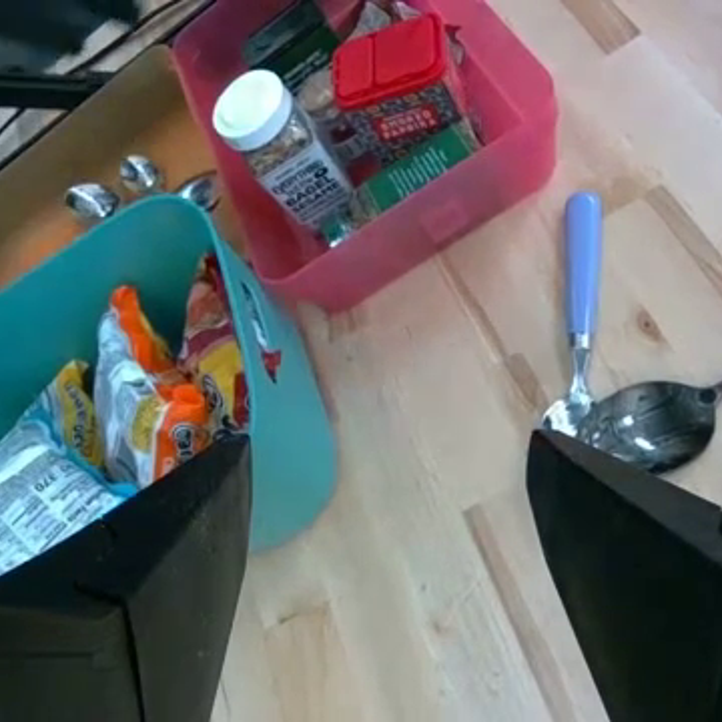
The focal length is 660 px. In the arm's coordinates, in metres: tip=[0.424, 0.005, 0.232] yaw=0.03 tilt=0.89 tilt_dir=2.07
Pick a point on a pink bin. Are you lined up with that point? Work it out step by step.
Pink bin: pixel (508, 149)
Spot straight below the gripper: (619, 579)
Error right in the image ≈ -0.014 m
Error up in the image ≈ 0.213 m
Image right, in the arm's axes = (cos(yaw), sin(yaw)) = (cos(0.03), sin(0.03)) = (1.000, 0.030)
Image up, in the arm's axes = (-sin(yaw), cos(yaw)) = (-0.030, 1.000)
Move = error right * image right + error up * image up = -0.014 * (1.000, 0.030) + 0.213 * (-0.030, 1.000) = (-0.020, 0.213) m
Goal = tip + move = (0.424, 0.005) + (-0.020, 0.213) = (0.404, 0.218) m
Length of the move = sqrt((-0.020)^2 + 0.213^2) = 0.214 m
Lined up (within 0.02 m)? 0.214 >= 0.02, so no
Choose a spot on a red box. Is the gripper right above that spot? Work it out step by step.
Red box: pixel (394, 91)
Spot straight below the gripper: (619, 579)
Error right in the image ≈ -0.064 m
Error up in the image ≈ 0.250 m
Image right, in the arm's axes = (cos(yaw), sin(yaw)) = (cos(0.03), sin(0.03)) = (1.000, 0.030)
Image up, in the arm's axes = (-sin(yaw), cos(yaw)) = (-0.030, 1.000)
Move = error right * image right + error up * image up = -0.064 * (1.000, 0.030) + 0.250 * (-0.030, 1.000) = (-0.072, 0.248) m
Goal = tip + move = (0.424, 0.005) + (-0.072, 0.248) = (0.352, 0.253) m
Length of the move = sqrt((-0.072)^2 + 0.248^2) = 0.258 m
Lined up (within 0.02 m)? 0.258 >= 0.02, so no
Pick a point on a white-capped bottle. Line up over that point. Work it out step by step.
White-capped bottle: pixel (275, 139)
Spot straight below the gripper: (619, 579)
Error right in the image ≈ -0.128 m
Error up in the image ≈ 0.229 m
Image right, in the arm's axes = (cos(yaw), sin(yaw)) = (cos(0.03), sin(0.03)) = (1.000, 0.030)
Image up, in the arm's axes = (-sin(yaw), cos(yaw)) = (-0.030, 1.000)
Move = error right * image right + error up * image up = -0.128 * (1.000, 0.030) + 0.229 * (-0.030, 1.000) = (-0.135, 0.225) m
Goal = tip + move = (0.424, 0.005) + (-0.135, 0.225) = (0.289, 0.230) m
Length of the move = sqrt((-0.135)^2 + 0.225^2) = 0.262 m
Already lined up (within 0.02 m)? 0.262 >= 0.02, so no
